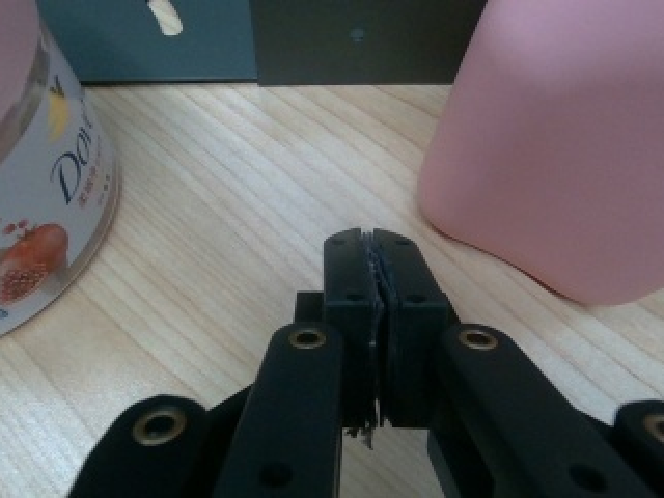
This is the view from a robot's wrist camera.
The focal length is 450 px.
1. The spot at pixel (185, 306) — depth?
120 millimeters, roughly.
2. The spot at pixel (496, 208) — depth?
109 millimeters, roughly.
3. The spot at pixel (11, 324) — depth?
109 millimeters, roughly.
4. The spot at pixel (227, 279) — depth?
124 millimeters, roughly.
5. The spot at pixel (268, 98) — depth?
154 millimeters, roughly.
6. The spot at pixel (189, 260) — depth?
126 millimeters, roughly.
